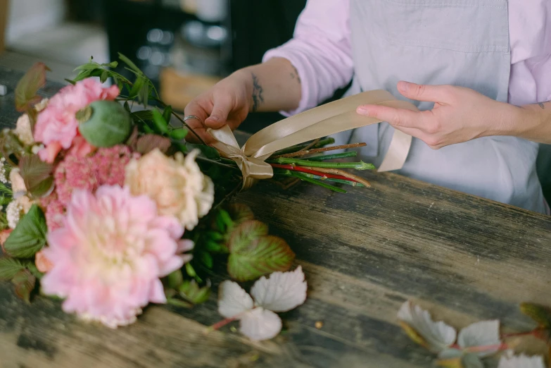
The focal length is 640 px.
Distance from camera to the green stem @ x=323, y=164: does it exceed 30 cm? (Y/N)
Y
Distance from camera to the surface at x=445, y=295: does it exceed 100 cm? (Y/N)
N
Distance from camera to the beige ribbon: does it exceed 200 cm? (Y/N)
N
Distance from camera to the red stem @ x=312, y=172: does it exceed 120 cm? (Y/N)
N
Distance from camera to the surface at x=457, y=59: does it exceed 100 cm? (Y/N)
N
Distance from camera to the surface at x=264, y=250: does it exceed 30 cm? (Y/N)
Y
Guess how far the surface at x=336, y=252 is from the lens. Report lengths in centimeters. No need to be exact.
around 68 cm
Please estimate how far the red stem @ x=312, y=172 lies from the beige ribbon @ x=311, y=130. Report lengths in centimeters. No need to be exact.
around 5 cm
